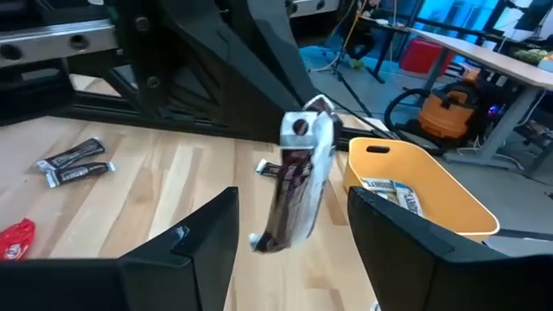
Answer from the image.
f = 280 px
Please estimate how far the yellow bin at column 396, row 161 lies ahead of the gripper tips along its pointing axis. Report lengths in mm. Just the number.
365

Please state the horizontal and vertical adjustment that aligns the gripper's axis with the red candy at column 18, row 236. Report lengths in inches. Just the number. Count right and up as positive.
-10, -5

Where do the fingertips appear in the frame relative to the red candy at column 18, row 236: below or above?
above

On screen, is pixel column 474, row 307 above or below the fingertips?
below

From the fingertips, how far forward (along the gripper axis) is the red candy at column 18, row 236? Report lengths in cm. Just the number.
13

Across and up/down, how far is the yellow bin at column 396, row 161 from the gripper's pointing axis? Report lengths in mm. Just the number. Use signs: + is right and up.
200, -130

